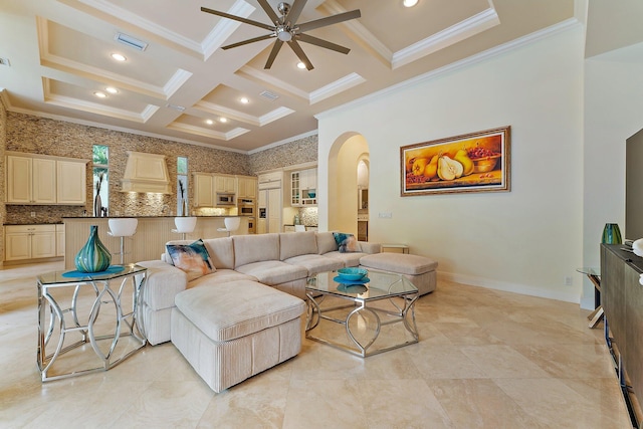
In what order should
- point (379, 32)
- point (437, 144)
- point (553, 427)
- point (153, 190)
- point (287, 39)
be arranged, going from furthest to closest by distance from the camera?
point (153, 190)
point (437, 144)
point (379, 32)
point (287, 39)
point (553, 427)

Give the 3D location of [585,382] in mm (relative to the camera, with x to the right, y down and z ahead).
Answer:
(1668, 1061, 1737)

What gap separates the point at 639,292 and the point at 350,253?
3.24 m

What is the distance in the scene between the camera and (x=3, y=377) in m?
1.80

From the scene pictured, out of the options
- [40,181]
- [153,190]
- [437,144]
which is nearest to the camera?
[437,144]

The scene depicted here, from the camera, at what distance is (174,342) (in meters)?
2.17

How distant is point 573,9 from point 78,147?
9069mm

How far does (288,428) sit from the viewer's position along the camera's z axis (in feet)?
4.50

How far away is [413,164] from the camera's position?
4.62 m

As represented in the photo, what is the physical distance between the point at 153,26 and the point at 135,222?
2.86m

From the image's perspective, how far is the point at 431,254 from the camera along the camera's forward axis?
4.50 metres

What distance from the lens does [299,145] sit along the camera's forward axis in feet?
25.1

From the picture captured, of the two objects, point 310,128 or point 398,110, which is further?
point 310,128

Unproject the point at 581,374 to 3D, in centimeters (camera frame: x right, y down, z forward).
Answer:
(172, 106, 182)

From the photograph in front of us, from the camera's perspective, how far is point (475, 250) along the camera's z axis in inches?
158

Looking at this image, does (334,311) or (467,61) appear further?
(467,61)

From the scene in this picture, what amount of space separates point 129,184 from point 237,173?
3.18 metres

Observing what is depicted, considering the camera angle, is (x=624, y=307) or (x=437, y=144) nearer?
(x=624, y=307)

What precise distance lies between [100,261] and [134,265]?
34 centimetres

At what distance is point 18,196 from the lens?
5.59 meters

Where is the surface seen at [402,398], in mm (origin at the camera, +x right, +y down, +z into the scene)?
(472, 1074, 1604)

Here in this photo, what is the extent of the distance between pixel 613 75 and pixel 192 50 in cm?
495

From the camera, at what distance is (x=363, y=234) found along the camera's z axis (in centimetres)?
774
